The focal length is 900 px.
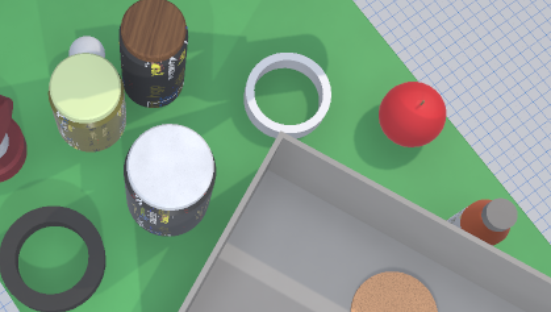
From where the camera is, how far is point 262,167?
86.4 centimetres

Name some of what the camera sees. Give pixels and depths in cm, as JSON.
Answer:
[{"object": "jar", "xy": [168, 179], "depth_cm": 83.8}]

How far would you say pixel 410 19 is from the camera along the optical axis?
6.358ft

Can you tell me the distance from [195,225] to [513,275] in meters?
0.321

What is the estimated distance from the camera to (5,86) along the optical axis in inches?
38.41

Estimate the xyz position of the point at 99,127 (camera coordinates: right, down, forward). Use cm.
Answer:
(-17.6, -2.9, 88.7)

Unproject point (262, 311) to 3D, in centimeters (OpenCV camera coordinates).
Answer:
(-1.4, 16.3, 94.2)

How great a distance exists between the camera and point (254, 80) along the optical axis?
991 millimetres

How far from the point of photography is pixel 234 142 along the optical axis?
0.993 meters

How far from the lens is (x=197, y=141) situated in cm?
85.2

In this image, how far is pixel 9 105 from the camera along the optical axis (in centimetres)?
84.2

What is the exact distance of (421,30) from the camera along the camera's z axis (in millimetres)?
1933
